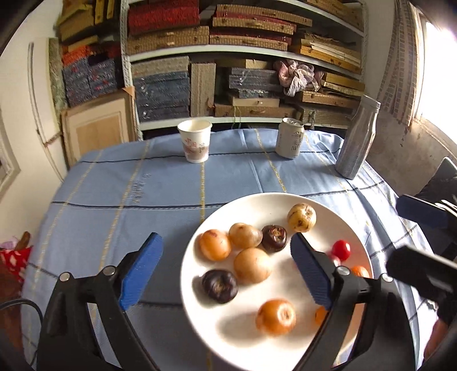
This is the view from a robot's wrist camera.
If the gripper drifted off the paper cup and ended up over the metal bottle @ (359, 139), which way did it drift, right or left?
right
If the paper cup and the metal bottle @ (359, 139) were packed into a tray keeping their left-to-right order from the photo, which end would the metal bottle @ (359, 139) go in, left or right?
right
